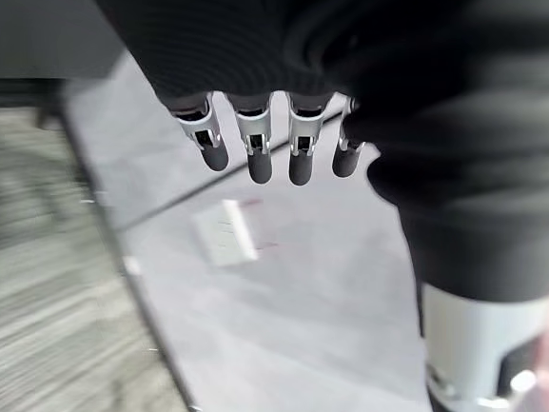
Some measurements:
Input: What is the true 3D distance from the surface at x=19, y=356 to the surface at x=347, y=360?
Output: My estimate is 55.1 cm.
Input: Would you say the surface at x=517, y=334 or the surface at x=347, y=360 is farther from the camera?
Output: The surface at x=347, y=360, I'd say.
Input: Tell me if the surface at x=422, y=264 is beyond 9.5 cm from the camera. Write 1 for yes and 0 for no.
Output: 0
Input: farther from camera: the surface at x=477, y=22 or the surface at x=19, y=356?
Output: The surface at x=19, y=356 is farther.
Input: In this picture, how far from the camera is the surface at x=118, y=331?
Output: About 62.8 cm.
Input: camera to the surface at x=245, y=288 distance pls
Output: Its depth is about 42.3 cm.
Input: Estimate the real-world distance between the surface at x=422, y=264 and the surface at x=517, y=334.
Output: Estimated: 2.2 cm.
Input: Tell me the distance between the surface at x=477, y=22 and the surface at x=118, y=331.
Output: It comes to 74.4 cm.
